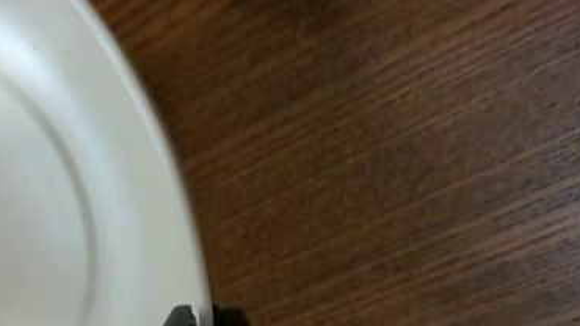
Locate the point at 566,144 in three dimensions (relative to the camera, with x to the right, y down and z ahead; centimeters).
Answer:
(6.1, -0.4, 12.3)

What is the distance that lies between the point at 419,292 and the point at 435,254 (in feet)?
0.034

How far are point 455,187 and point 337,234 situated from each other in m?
0.029

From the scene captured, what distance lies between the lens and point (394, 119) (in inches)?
4.85

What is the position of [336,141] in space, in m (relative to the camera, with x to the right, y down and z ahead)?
(0.011, -0.005, 0.125)

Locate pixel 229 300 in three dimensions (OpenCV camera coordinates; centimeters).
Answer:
(-1.6, 3.6, 13.4)

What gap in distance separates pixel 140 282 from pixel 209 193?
2.9 cm

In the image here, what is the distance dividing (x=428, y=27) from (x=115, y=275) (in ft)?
0.322

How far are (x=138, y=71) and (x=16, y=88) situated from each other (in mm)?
34

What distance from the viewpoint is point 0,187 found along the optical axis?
131 mm

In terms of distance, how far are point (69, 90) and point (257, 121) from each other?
49mm

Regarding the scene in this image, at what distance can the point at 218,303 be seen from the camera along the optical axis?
0.135 m

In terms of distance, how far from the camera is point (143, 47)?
123mm

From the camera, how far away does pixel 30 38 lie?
12.1 centimetres

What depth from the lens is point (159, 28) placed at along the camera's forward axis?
0.121 meters

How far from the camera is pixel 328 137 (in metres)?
0.125

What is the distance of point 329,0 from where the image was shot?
119 mm

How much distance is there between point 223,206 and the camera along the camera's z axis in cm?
12.9
